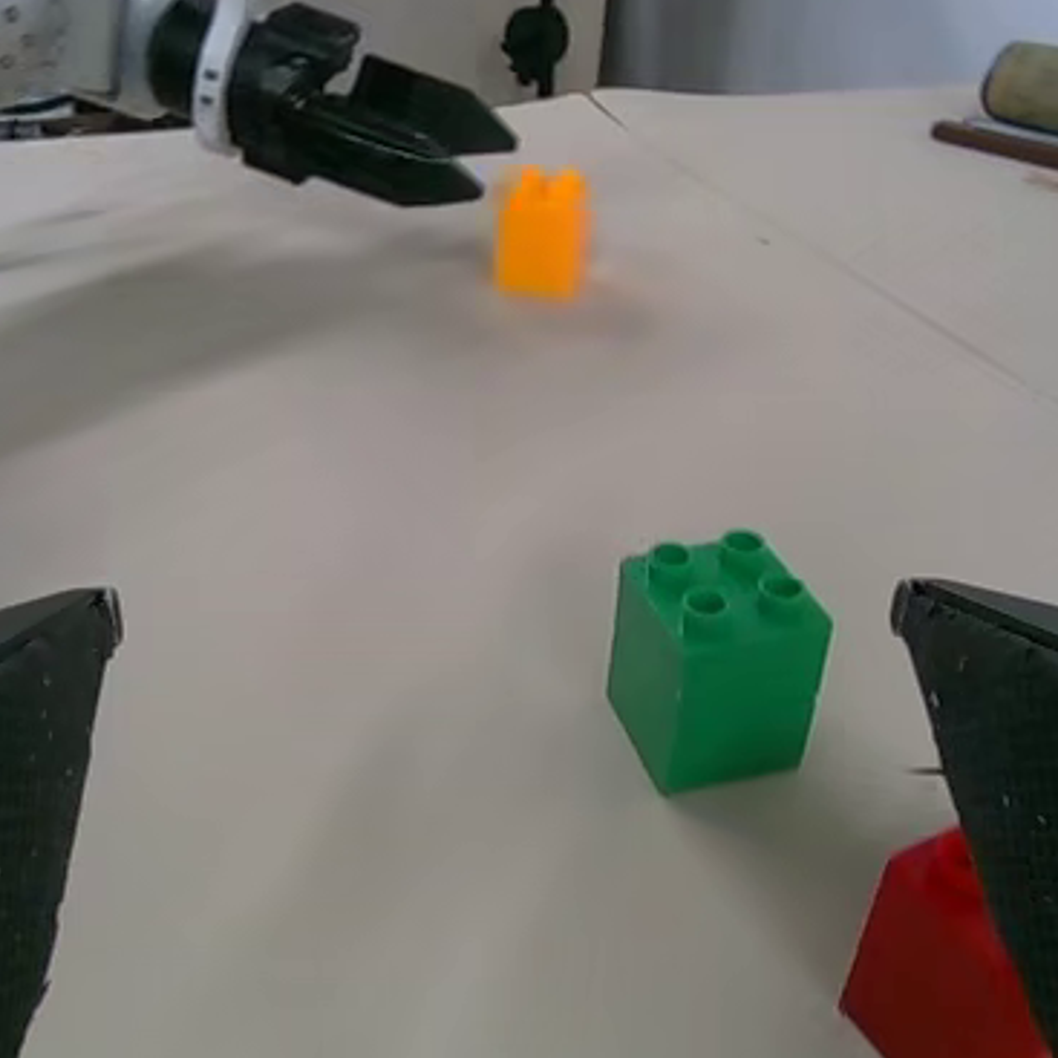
Horizontal move in the image needed to bring the green cube at pixel (722, 635) to the orange-yellow cube at pixel (543, 246): left.
The red cube at pixel (909, 1007) is placed, relative to the green cube at pixel (722, 635), to the right in this shot.
Considering only the image's vertical axis, the way the red cube at pixel (909, 1007) lies from the orange-yellow cube at pixel (543, 246) is down.
